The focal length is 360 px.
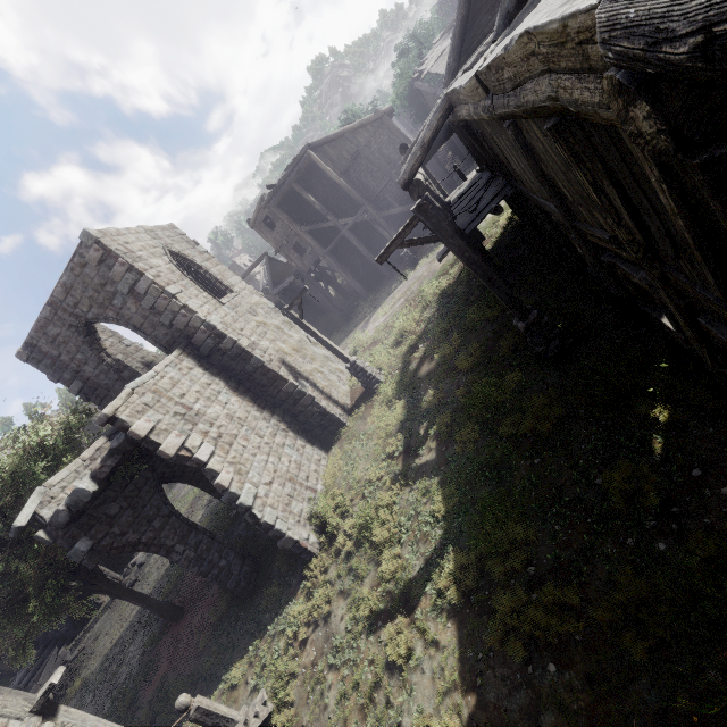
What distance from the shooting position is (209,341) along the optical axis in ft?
44.3

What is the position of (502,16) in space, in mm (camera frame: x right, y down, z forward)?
(1986, -4952, 5188)

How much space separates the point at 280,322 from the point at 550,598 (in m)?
15.4

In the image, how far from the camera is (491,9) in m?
11.8

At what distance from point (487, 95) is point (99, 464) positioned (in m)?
11.9

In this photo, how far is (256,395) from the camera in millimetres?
14266

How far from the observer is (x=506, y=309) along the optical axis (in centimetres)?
1190

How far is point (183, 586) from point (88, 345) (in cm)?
1123

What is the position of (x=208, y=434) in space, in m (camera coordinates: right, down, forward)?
(-4.70, 2.15, 11.02)

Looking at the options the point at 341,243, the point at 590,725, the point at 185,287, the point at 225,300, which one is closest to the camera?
the point at 590,725

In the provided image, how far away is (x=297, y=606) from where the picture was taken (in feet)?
32.3

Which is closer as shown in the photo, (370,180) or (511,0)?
(511,0)

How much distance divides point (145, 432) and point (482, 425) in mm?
8597

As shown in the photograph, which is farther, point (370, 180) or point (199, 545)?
point (370, 180)

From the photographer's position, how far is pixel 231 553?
1232cm

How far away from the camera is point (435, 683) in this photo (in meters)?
5.95

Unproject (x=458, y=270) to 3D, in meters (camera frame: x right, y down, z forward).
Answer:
(4.74, -4.63, 18.17)

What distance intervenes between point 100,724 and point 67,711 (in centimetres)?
75

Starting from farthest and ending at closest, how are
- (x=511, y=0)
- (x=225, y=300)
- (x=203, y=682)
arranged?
1. (x=225, y=300)
2. (x=203, y=682)
3. (x=511, y=0)

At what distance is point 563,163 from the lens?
186 inches

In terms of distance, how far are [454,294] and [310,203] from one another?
17436 millimetres

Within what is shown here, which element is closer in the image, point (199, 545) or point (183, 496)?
point (199, 545)

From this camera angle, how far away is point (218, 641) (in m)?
11.4
